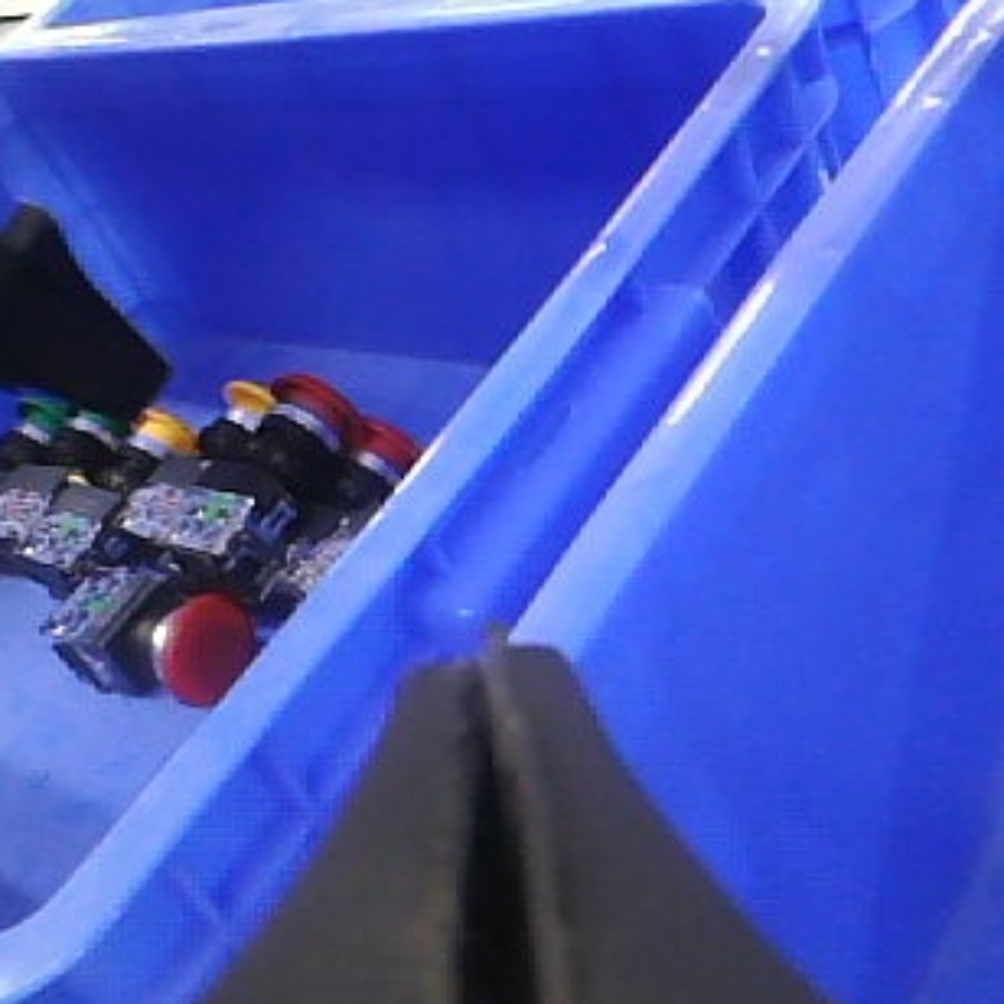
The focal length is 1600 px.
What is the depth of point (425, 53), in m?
0.53
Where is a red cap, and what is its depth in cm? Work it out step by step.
Position in the image: (210, 650)
Edge pixels: (167, 684), (243, 608)
Size in pixels = √((243 − 167)² + (684 − 608)²) = 107 px
True size ≈ 3.6 cm
Depth = focal length × true size ÷ size in pixels = 1600 × 3.6 ÷ 107 = 53.8 cm
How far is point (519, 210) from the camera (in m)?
0.56
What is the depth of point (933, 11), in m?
0.47
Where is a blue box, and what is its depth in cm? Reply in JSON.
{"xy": [484, 203], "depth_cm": 56.4}
